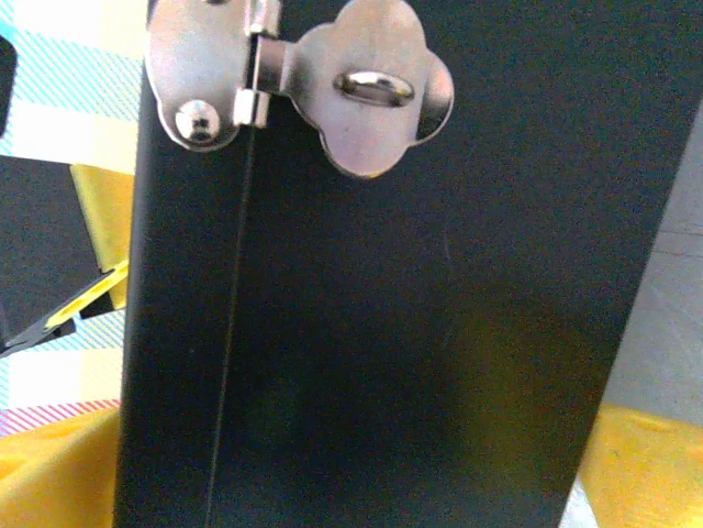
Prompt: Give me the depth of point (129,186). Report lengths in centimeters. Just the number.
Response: 14

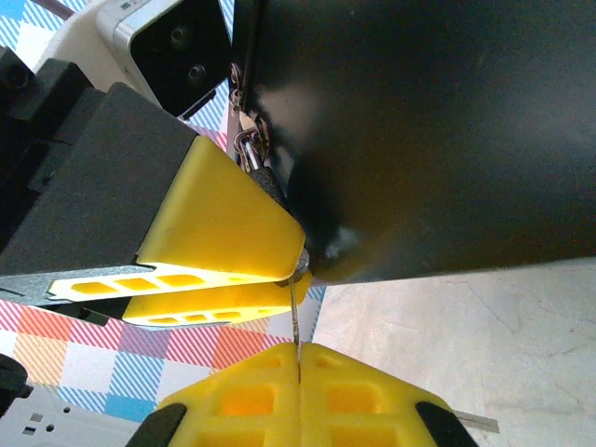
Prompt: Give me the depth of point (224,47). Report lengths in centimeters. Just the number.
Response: 16

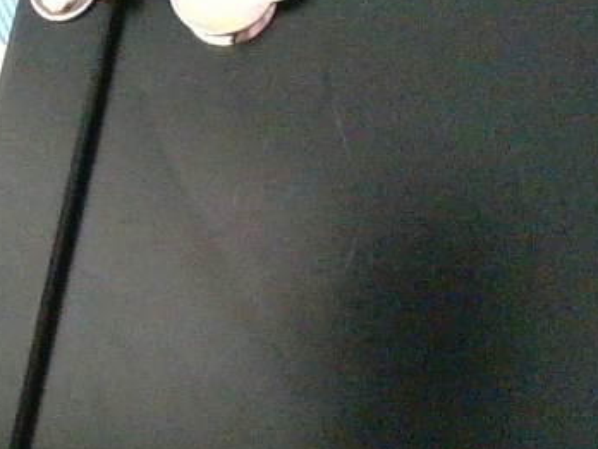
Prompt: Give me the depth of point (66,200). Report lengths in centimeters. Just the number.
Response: 9

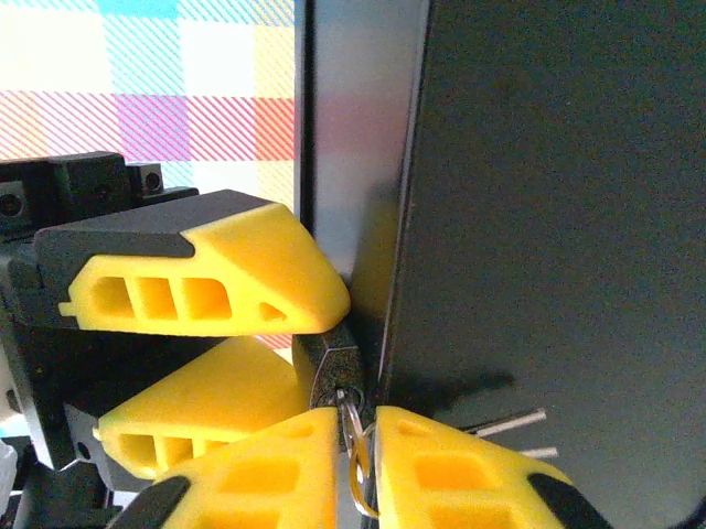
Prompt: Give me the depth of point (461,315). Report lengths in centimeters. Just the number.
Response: 9

